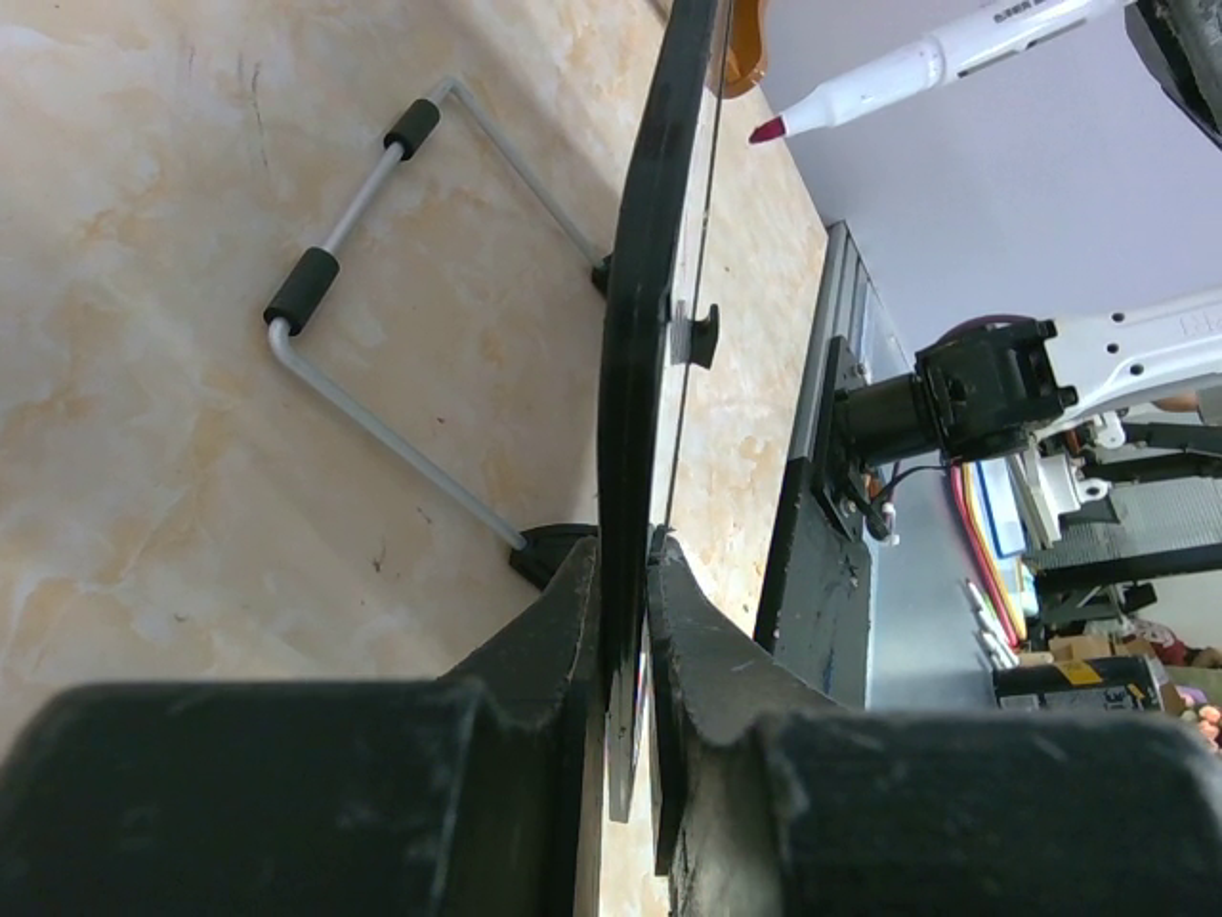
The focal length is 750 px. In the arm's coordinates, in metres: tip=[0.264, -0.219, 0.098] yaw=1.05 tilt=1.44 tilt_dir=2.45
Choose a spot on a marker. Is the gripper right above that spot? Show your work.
Marker: pixel (969, 37)
Going straight down, the gripper lands at: (358, 627)
Error right in the image ≈ -0.008 m, after correcting for the viewing angle (in raw pixels, the point is right of the landing spot)
Error up in the image ≈ 0.076 m
Image right, in the arm's axes = (cos(yaw), sin(yaw)) = (cos(1.05), sin(1.05)) = (0.498, 0.867)
Image up, in the arm's axes = (-sin(yaw), cos(yaw)) = (-0.867, 0.498)
Move = error right × image right + error up × image up = -0.008 × (0.498, 0.867) + 0.076 × (-0.867, 0.498) = (-0.070, 0.031) m
New position = tip + move = (0.264, -0.219) + (-0.070, 0.031) = (0.194, -0.188) m
Length of the move = √((-0.070)² + 0.031²) = 0.077 m
Lined up (within 0.02 m)? 0.077 ≥ 0.02, so no
